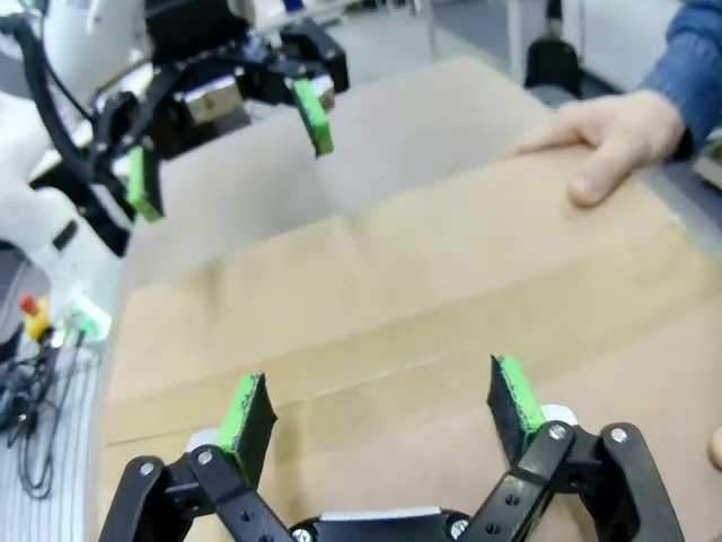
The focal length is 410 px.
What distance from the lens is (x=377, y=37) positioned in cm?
335.5

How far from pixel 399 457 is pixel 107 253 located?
0.628 m

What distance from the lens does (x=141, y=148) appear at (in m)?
0.185

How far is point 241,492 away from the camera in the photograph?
84 mm

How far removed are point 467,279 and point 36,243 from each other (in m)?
0.580

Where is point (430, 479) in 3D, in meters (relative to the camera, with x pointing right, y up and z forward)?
(0.026, -0.076, 0.143)

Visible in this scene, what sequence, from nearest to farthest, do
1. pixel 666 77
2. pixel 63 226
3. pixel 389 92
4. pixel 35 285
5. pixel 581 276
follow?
1. pixel 581 276
2. pixel 666 77
3. pixel 63 226
4. pixel 389 92
5. pixel 35 285

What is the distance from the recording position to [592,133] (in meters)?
0.233

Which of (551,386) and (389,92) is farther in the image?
(389,92)

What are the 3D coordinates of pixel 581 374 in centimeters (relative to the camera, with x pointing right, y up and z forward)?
(9.1, -3.9, 15.2)

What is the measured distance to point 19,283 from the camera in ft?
7.354

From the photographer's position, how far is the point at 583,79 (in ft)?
6.651

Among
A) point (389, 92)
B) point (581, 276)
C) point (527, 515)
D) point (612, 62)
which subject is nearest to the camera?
point (527, 515)

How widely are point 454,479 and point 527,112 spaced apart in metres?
0.492

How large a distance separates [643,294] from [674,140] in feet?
0.439

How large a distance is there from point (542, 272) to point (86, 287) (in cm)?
63.0

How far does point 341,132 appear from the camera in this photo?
55.6 centimetres

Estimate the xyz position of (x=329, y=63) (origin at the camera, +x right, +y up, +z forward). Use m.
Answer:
(-0.017, 0.114, 0.197)

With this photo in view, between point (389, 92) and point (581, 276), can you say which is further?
point (389, 92)

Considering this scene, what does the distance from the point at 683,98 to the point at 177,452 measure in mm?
379

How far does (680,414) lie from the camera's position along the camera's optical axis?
125 millimetres

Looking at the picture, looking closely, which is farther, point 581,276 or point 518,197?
point 518,197

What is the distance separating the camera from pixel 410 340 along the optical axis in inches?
7.31
